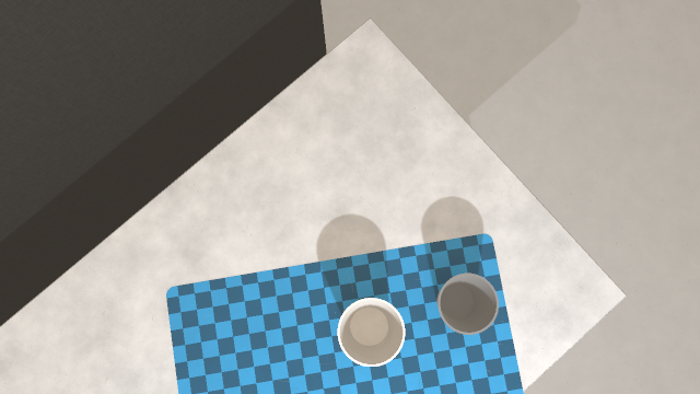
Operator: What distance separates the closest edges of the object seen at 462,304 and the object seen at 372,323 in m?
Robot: 0.050
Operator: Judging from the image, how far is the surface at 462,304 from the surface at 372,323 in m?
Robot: 0.136
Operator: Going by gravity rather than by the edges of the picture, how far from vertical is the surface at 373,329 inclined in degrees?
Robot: 90
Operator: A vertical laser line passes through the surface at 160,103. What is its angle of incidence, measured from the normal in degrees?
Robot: 90
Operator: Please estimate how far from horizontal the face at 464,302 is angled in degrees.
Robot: 0
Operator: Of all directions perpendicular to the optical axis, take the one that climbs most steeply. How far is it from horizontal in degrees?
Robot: 8
